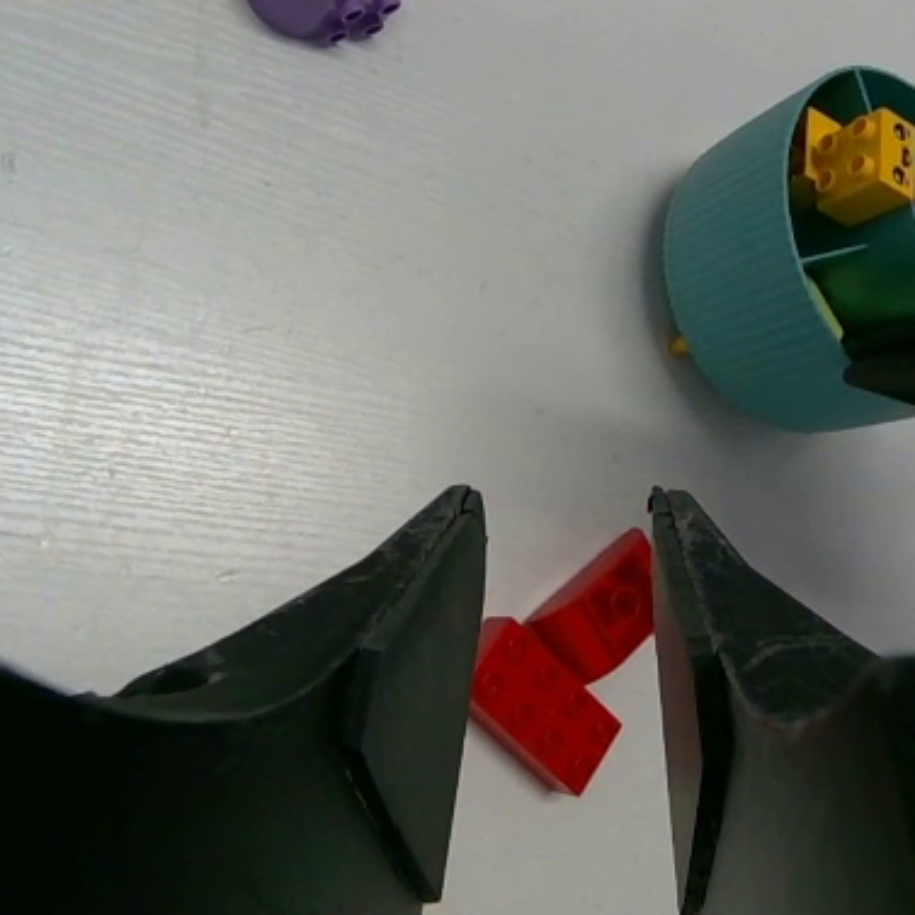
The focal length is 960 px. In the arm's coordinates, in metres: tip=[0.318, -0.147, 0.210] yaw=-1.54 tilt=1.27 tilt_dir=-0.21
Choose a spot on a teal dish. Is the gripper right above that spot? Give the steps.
Teal dish: at (741, 297)
Spot straight below the gripper: (208, 601)
Error right in the picture ≈ 0.170 m
Error up in the picture ≈ 0.125 m
Picture right, in the arm's axes = (cos(yaw), sin(yaw)) = (cos(-1.54), sin(-1.54)) = (0.031, -1.000)
Picture up, in the arm's axes = (-sin(yaw), cos(yaw)) = (1.000, 0.031)
Move = error right × picture right + error up × picture up = 0.170 × (0.031, -1.000) + 0.125 × (1.000, 0.031) = (0.130, -0.166) m
Target = tip + move = (0.318, -0.147) + (0.130, -0.166) = (0.448, -0.313) m
Length of the move = √(0.130² + (-0.166)²) = 0.211 m
Lined up (within 0.02 m)? 0.211 ≥ 0.02, so no
